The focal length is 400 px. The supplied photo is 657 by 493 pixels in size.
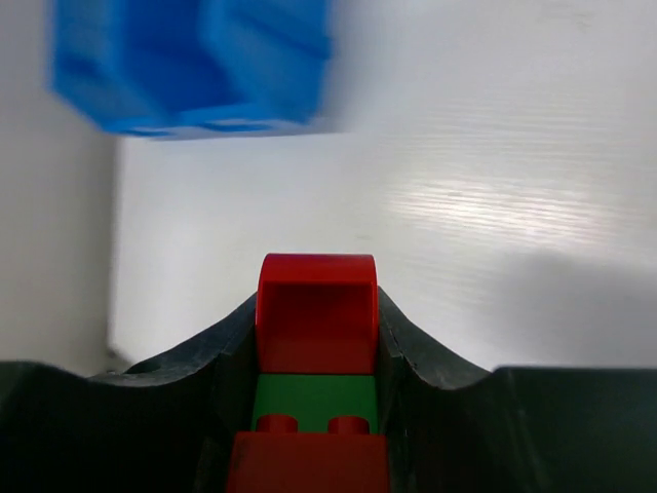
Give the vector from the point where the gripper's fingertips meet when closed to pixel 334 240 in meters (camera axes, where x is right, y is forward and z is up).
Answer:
(0.003, 0.184, 0.021)

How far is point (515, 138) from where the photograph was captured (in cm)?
24.4

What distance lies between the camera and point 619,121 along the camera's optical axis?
8.31 inches

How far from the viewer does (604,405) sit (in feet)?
0.103

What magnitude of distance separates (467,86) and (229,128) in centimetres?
21.6

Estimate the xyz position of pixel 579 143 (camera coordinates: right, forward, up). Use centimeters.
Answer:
(13.5, 22.3, 5.6)

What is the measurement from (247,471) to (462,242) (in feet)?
0.705

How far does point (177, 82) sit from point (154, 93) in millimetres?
25

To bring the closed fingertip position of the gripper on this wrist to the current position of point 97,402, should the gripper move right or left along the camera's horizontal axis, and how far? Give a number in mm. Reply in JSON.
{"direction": "left", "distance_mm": 20}

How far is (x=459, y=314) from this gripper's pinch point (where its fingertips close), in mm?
149

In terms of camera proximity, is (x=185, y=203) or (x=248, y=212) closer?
(x=248, y=212)

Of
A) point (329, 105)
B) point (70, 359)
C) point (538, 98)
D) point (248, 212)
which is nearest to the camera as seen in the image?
point (538, 98)

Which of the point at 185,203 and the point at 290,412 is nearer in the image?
the point at 290,412

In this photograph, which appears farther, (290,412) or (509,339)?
(509,339)

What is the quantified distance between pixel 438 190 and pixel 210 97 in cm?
24.5

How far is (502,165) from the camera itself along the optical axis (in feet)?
0.817

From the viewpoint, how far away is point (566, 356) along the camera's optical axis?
0.227 meters

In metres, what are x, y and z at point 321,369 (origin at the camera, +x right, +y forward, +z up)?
(-0.004, 0.104, -0.033)

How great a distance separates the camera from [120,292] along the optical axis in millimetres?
591

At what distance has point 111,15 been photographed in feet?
1.033

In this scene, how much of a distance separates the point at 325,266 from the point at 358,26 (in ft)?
0.893

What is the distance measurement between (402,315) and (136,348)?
0.557 meters

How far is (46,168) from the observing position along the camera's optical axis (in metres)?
0.545

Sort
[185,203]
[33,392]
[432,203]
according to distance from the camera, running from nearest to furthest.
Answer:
1. [33,392]
2. [432,203]
3. [185,203]

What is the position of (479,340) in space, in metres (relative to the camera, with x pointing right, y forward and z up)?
(0.092, 0.258, -0.062)

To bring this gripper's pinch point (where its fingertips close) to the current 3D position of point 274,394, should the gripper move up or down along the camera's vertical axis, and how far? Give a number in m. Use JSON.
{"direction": "down", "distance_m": 0.019}

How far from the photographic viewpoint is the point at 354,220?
0.320 meters
